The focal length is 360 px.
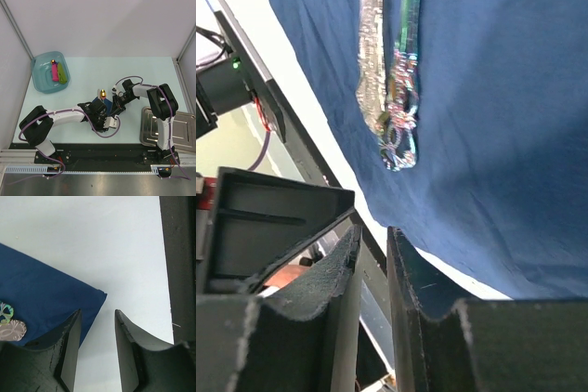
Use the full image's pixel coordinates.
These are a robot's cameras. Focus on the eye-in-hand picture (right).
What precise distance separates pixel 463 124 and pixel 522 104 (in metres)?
0.03

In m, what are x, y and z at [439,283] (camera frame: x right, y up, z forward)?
(0.011, -0.020, 0.086)

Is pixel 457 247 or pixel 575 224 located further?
pixel 457 247

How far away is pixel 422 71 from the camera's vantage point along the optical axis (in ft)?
0.39

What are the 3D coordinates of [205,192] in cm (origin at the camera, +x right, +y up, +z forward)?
(-10.6, 0.2, 20.2)

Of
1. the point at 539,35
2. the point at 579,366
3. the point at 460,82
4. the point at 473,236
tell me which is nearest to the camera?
the point at 579,366

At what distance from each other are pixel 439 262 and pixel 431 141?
8.2 centimetres

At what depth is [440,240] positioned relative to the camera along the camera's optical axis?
0.570 ft

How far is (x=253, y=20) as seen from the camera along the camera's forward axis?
1.062 ft

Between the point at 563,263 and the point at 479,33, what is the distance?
66 millimetres

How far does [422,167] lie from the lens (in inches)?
6.01

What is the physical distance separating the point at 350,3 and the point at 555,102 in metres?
0.10

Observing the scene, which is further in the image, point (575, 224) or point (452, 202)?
point (452, 202)

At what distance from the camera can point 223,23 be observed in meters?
0.46

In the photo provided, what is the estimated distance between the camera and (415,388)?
64 mm

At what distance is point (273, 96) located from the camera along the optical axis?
41.3 centimetres

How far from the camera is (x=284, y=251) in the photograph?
8.10 inches

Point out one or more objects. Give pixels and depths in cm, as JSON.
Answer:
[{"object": "utensils", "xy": [392, 103], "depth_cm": 14.1}]
